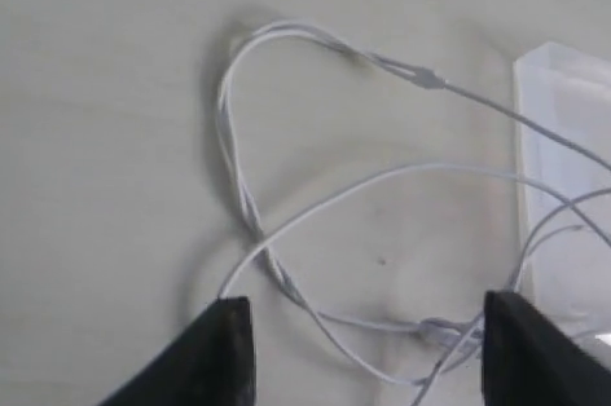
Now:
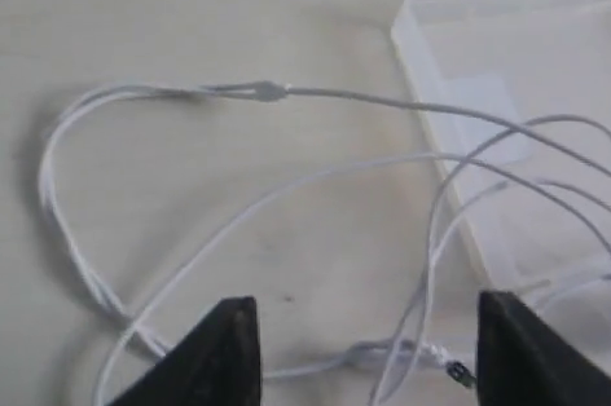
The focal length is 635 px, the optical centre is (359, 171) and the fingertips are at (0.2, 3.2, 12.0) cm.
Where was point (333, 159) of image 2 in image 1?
[446, 155]
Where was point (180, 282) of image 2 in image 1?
[307, 217]
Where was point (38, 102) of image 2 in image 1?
[231, 12]
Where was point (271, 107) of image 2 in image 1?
[415, 92]
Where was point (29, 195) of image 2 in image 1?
[208, 95]
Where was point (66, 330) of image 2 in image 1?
[206, 225]
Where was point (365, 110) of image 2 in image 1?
[480, 122]
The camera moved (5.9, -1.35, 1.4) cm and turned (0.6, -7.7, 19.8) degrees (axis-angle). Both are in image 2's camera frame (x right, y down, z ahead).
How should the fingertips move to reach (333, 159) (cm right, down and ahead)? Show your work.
Match in image 1: (446, 155)
Lens distortion: small
Without the rotation = (446, 155) rotated by (-0.6, 7.7, -19.8) degrees = (523, 117)
Shift in x = 523 - 333 = 190 px
Pixels from centre = 523 - 359 = 164 px
Depth = (focal length * move right - pixels from centre * move ahead) / shift = (635 * 5.9 - 164 * 1.4) / 190 = (3746.5 - 229.6) / 190 = 3516.9 / 190 = 18.5 cm
Right of the camera = (x - centre x) * depth / focal length = (333 - 359) * 18.5 / 635 = -0.8 cm
Down from the camera = (y - centre y) * depth / focal length = (159 - 171) * 18.5 / 635 = -0.3 cm
Offset = (right, down, depth) - fingertips = (-0.8, -0.3, 18.5) - (0.2, 3.2, 12.0) = (-1.0, -3.5, 6.5) cm
Between the fingers? no
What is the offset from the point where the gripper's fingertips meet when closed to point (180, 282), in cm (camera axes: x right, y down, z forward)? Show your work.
Match in image 1: (307, 217)
Lens distortion: small
Without the rotation = (307, 217) rotated by (-0.6, 7.7, -19.8) degrees = (411, 224)
Shift in x = 411 - 180 = 231 px
Pixels from centre = 411 - 359 = 52 px
Depth = (focal length * move right - pixels from centre * move ahead) / shift = (635 * 5.9 - 52 * 1.4) / 231 = (3746.5 - 72.8) / 231 = 3673.7 / 231 = 15.9 cm
Right of the camera = (x - centre x) * depth / focal length = (180 - 359) * 15.9 / 635 = -4.5 cm
Down from the camera = (y - centre y) * depth / focal length = (282 - 171) * 15.9 / 635 = 2.8 cm
Offset = (right, down, depth) - fingertips = (-4.5, 2.8, 15.9) - (0.2, 3.2, 12.0) = (-4.7, -0.4, 3.9) cm
Between the fingers? no
